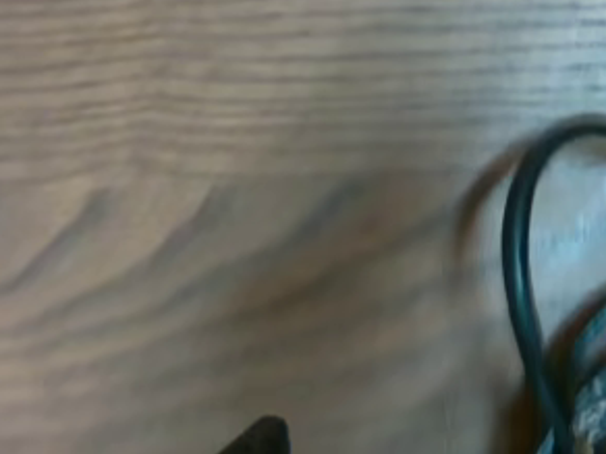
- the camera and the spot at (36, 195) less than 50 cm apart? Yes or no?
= Yes
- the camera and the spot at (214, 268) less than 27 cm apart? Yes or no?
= Yes
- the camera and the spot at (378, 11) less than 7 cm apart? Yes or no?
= No
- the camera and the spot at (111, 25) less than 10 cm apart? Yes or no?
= No
